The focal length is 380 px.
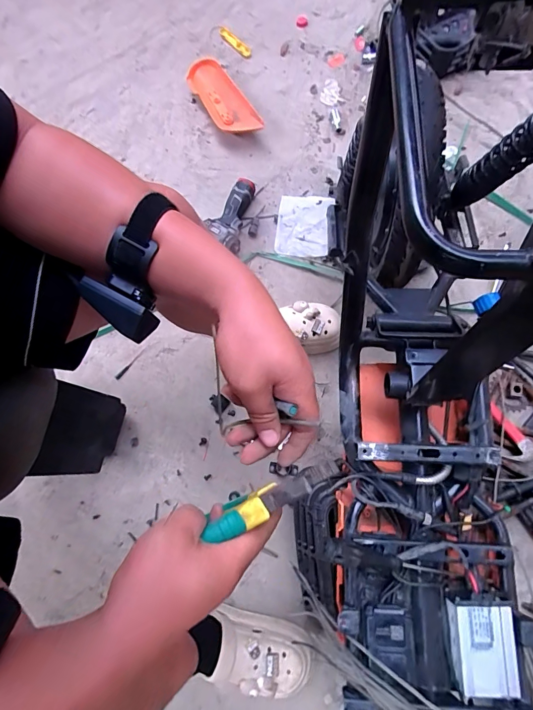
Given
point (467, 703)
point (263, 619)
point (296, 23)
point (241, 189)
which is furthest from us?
point (296, 23)

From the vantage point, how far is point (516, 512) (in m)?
0.740

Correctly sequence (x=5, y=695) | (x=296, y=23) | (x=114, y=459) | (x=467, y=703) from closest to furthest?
(x=5, y=695) < (x=467, y=703) < (x=114, y=459) < (x=296, y=23)

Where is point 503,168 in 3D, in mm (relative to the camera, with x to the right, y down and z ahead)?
(315, -248, 503)

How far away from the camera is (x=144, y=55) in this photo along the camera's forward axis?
3.637 feet

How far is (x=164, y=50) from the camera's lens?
110.7 centimetres

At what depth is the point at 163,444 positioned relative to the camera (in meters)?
0.841

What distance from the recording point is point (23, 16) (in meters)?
1.262

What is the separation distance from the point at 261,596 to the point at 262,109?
1195mm

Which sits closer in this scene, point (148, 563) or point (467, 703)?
point (148, 563)

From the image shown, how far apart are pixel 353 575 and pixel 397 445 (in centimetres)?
17.9

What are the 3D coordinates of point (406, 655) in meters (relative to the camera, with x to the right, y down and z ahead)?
(0.170, 0.365, 0.458)

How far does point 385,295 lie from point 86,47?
50.69 inches

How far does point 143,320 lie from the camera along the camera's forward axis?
31.7cm

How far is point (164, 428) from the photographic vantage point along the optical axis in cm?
85.2

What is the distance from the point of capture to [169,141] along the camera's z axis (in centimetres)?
106.5

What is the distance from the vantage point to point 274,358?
280 mm

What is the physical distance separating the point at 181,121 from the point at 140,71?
0.727 feet

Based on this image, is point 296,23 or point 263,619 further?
point 296,23

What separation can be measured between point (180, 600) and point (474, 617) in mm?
411

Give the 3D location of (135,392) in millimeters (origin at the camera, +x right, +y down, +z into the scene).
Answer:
(-306, 88, 880)

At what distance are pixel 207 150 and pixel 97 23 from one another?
25.51 inches

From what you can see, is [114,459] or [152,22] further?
[152,22]
